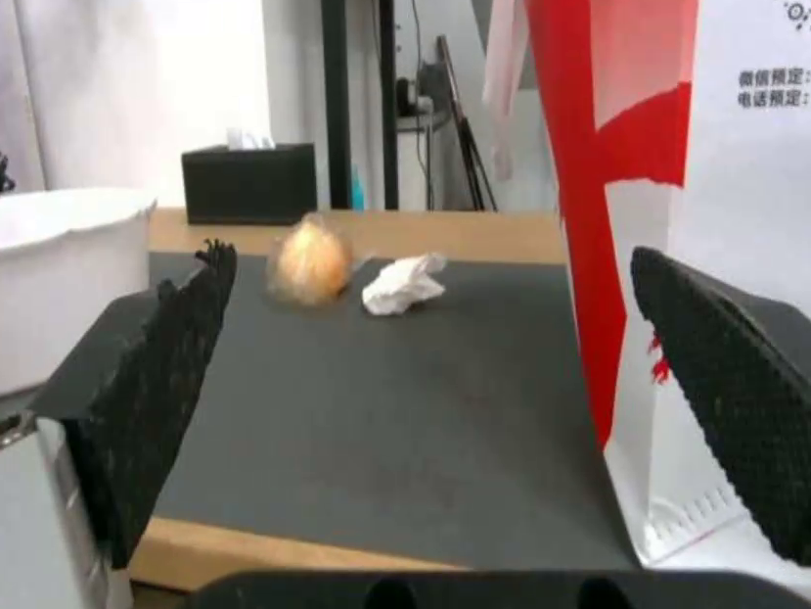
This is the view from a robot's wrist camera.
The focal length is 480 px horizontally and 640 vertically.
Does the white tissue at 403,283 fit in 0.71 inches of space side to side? no
